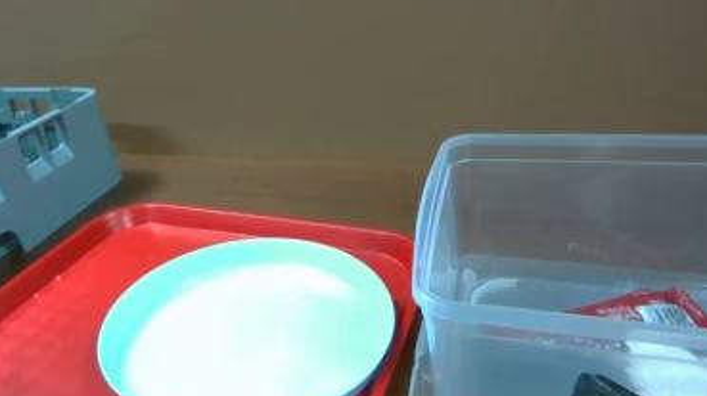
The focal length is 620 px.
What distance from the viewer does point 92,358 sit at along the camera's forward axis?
15.12 inches

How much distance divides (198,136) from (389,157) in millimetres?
213

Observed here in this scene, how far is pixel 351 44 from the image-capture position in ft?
1.932

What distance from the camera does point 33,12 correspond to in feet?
2.122

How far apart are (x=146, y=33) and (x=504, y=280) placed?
1.436 ft

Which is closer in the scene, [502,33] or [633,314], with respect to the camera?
[633,314]

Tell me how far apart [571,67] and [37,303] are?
47.8 centimetres

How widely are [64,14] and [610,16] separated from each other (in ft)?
1.763

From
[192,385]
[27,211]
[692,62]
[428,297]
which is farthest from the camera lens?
[692,62]

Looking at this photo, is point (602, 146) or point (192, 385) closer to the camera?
point (192, 385)

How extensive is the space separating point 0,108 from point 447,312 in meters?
0.558

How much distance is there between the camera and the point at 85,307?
1.419ft

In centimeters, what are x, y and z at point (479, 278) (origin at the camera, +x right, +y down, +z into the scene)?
(8.2, 5.3, 43.4)

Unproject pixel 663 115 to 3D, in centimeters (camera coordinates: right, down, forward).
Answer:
(25.9, -7.1, 56.2)

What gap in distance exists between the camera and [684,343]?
23.7 cm

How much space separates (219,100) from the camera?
2.124 feet

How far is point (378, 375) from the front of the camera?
356 mm

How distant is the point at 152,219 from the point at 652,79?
443mm

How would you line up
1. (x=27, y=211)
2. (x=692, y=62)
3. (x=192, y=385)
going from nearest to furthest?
1. (x=192, y=385)
2. (x=27, y=211)
3. (x=692, y=62)

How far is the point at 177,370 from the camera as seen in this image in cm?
36.9

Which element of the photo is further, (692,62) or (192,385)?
(692,62)

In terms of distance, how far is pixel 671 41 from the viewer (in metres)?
0.533

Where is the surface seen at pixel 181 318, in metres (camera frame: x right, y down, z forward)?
(-0.118, 0.082, 0.413)
